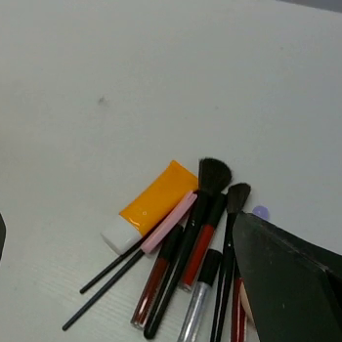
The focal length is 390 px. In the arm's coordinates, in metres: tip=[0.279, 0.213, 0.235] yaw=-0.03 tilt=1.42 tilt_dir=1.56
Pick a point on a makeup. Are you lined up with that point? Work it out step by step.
Makeup: at (193, 261)
Going straight down, the gripper lands at: (152, 325)
Offset right in the picture: about 0.040 m
Offset up in the picture: about 0.056 m
Picture right, in the arm's axes = (cos(yaw), sin(yaw)) = (cos(-0.03), sin(-0.03)) = (1.000, -0.030)
Picture up, in the arm's axes = (-sin(yaw), cos(yaw)) = (0.030, 1.000)
Move = offset right * picture right + offset up * picture up = 0.040 * (1.000, -0.030) + 0.056 * (0.030, 1.000) = (0.042, 0.055) m
Target = tip + move = (0.279, 0.213) + (0.042, 0.055) = (0.321, 0.268) m
Distance to move = sqrt(0.042^2 + 0.055^2) = 0.069 m
Lined up (within 0.02 m)? 0.069 >= 0.02, so no
